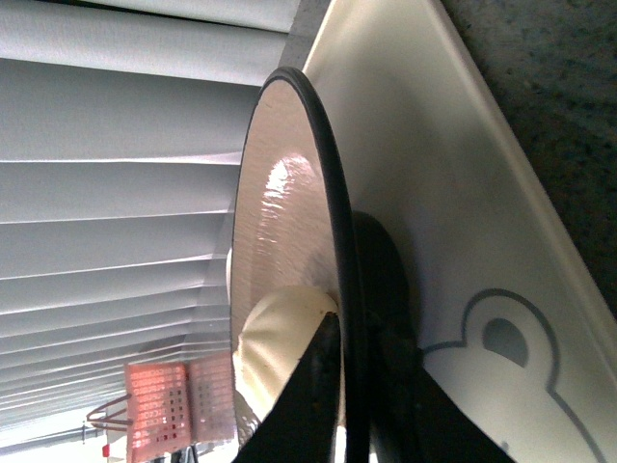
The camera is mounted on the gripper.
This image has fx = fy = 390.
So which is further, the surface at (133, 279) or the surface at (494, 232)?
Answer:
surface at (133, 279)
Is the surface at (477, 286) in excess of 9.3 cm from the lens? (yes/no)
Answer:
Yes
What is the distance between the surface at (537, 299) and the surface at (133, 279), measured point to point? Report lengths in centimetres.
Answer:
69.0
Estimate how far the surface at (477, 286) lies from the surface at (461, 102) in the physical scene. Report lengths in centimetres.
Answer:
5.8
What's the as-the-crow-flies distance from the surface at (544, 26) to the surface at (101, 204)? Report lengths in centimetres.
Answer:
45.1
How far away from the viewer does the surface at (461, 102) sit? Report lengths in centimetres.
Answer:
12.0
how about the surface at (101, 204), is it farther than 99 cm from the camera
(yes/no)
Answer:
No
